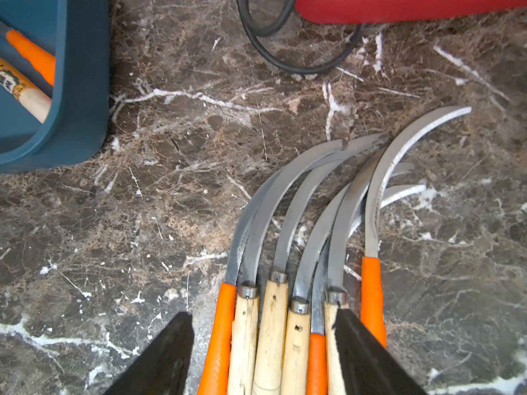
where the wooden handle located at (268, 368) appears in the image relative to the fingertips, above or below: Below.
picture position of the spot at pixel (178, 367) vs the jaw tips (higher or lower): Lower.
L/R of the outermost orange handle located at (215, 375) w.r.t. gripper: Left.
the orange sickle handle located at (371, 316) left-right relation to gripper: Right.
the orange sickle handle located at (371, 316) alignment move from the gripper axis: 9.1 cm right; 8.3 cm down.
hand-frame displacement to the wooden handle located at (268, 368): 0.3 cm right; 11.2 cm down; 4.2 cm forward.
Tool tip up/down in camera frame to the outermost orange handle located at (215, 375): Down.
